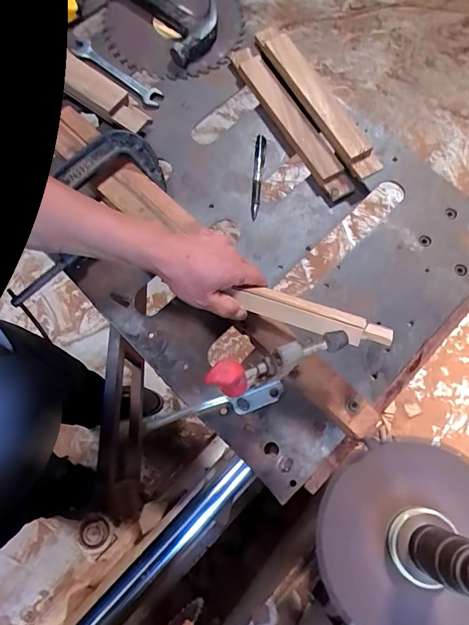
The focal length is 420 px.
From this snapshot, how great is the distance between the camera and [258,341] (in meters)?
0.529

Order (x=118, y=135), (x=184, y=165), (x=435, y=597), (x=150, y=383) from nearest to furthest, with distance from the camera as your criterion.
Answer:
(x=435, y=597) → (x=118, y=135) → (x=184, y=165) → (x=150, y=383)

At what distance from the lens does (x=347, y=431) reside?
516 mm

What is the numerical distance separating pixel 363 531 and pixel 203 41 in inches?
29.22

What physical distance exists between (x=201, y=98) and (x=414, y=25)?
1535mm

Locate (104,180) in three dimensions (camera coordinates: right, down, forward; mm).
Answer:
(-176, -179, 569)

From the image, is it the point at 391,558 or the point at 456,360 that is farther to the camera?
the point at 456,360

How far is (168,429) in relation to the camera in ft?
4.206

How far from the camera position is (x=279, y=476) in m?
0.518

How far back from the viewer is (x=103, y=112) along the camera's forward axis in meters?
0.623

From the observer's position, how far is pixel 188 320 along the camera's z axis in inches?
22.43

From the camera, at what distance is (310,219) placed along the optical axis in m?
0.619

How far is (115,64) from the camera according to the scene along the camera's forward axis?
0.675 metres

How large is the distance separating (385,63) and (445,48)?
0.257m

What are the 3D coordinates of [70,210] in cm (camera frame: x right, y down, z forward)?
(-16.8, -10.4, 43.1)

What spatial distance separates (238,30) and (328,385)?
1.964ft

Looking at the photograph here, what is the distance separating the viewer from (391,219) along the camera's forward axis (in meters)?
0.619

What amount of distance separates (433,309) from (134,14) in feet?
2.176

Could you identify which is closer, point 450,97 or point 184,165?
point 184,165

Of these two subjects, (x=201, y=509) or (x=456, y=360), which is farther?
(x=456, y=360)

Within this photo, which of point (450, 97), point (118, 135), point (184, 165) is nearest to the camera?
point (118, 135)

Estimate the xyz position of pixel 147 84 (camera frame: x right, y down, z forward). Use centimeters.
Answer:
(-13.7, -36.0, 66.5)

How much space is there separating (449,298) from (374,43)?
155.9 centimetres
